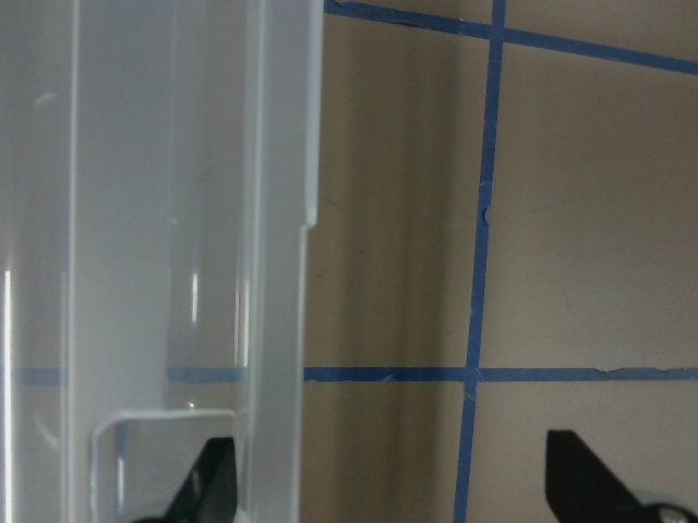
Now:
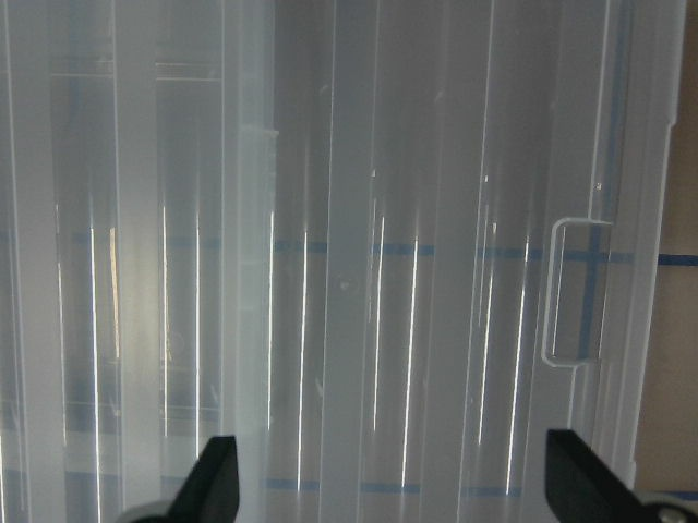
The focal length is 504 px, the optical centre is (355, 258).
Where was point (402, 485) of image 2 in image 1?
out of view
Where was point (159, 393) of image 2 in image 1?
out of view
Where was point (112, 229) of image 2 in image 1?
out of view
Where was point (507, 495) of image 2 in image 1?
out of view
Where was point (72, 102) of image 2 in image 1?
out of view
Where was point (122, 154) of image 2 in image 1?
out of view
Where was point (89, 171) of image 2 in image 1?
out of view
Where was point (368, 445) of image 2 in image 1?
out of view
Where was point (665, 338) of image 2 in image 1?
hidden
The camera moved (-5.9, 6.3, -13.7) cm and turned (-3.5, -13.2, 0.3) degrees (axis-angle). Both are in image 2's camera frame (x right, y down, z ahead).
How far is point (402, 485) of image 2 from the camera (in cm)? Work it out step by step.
In image 1: out of view, so can't triangulate
Depth by eye ≈ 50.4 cm
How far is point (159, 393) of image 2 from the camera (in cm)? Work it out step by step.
In image 1: out of view, so can't triangulate
Depth by eye ≈ 48.9 cm
